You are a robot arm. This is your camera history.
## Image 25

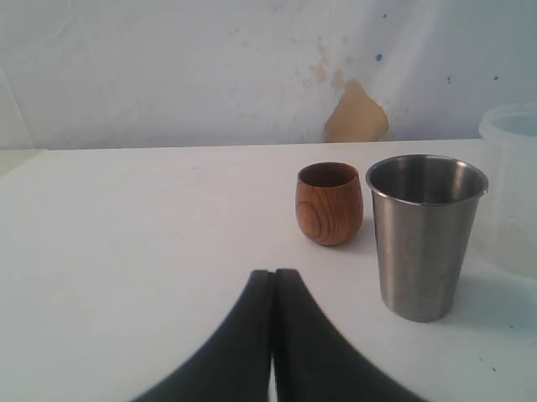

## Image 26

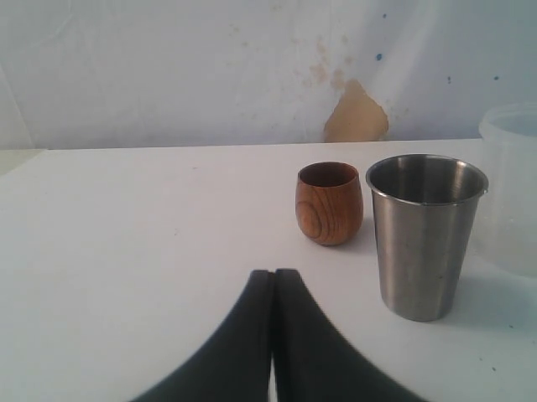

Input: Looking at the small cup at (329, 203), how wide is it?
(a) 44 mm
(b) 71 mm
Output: b
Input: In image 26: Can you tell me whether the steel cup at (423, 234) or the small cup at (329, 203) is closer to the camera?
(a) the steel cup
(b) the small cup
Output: a
